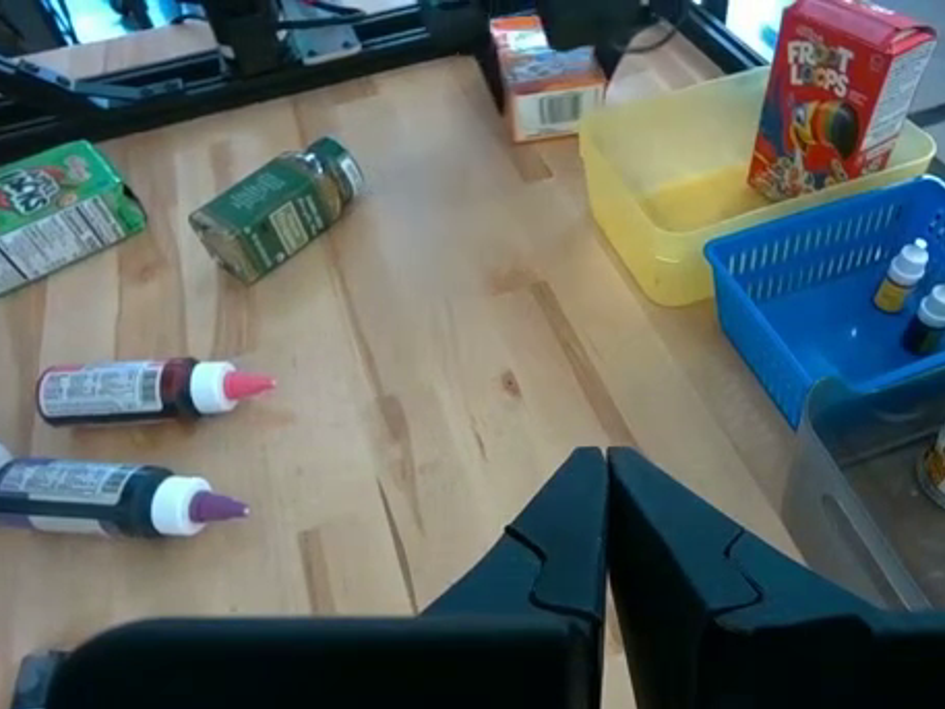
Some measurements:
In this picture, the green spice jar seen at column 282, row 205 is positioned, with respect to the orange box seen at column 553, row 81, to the left.
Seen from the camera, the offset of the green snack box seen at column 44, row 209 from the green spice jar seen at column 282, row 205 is 15.9 cm to the left, 0.0 cm down and 0.7 cm forward.
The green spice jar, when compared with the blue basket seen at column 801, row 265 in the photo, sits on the left.
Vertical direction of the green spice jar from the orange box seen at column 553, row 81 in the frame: down
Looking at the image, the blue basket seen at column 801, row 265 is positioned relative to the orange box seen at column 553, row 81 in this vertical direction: down.
